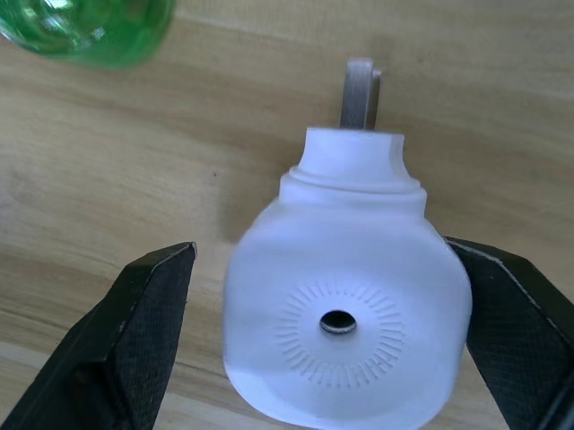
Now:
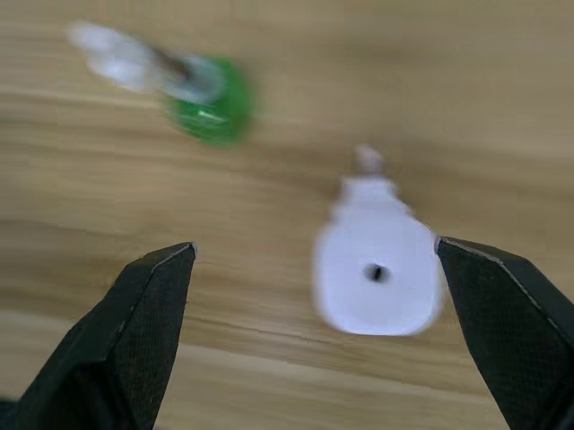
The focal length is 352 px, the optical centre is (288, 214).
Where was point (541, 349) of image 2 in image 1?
on the gripper
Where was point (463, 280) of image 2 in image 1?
on the gripper
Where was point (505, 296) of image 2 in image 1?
on the gripper
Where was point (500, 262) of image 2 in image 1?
on the gripper
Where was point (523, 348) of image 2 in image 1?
on the gripper
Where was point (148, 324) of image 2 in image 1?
on the gripper
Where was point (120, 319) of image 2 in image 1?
on the gripper
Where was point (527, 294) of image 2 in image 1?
on the gripper
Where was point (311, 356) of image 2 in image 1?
hidden
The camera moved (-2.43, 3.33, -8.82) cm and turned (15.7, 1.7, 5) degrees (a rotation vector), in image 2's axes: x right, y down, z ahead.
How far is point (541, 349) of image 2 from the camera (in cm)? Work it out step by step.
Match in image 1: it moves with the camera, so can't triangulate
Estimated depth ≈ 6.3 cm
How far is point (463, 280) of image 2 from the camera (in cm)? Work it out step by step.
Match in image 1: it moves with the camera, so can't triangulate
Estimated depth ≈ 9.0 cm
